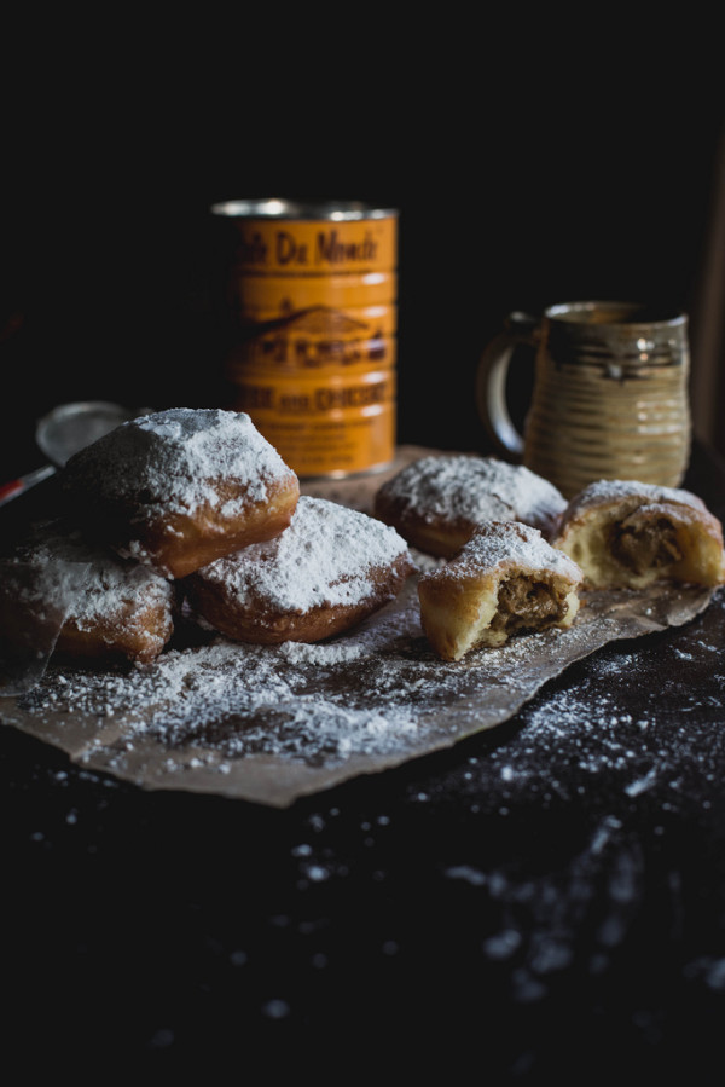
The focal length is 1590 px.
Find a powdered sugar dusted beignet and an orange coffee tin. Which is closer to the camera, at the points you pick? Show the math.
Powdered sugar dusted beignet: pixel (181, 487), depth ≈ 64.6 cm
Orange coffee tin: pixel (315, 329), depth ≈ 87.0 cm
Depths: 64.6 < 87.0
Answer: powdered sugar dusted beignet
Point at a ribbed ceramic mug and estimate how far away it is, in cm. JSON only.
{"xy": [595, 393], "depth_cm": 82.3}
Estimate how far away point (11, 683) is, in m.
0.642
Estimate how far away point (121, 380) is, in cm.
111.6
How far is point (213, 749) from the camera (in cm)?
60.8
